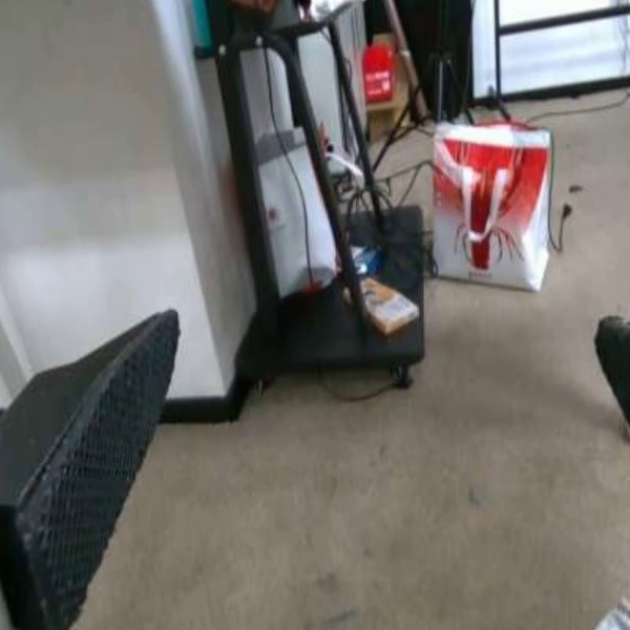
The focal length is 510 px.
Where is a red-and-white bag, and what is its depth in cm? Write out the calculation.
Pixel: (492, 168)
Endpoints: (435, 204), (548, 207)
Apparent span = sqrt((548 - 435)^2 + (207 - 204)^2) = 113 px
Real span ≈ 27.6 cm
Distance = focal length * real span / apparent span = 510 * 27.6 / 113 = 124.6 cm
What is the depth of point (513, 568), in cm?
73.7
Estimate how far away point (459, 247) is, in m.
1.325
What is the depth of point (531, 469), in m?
0.868
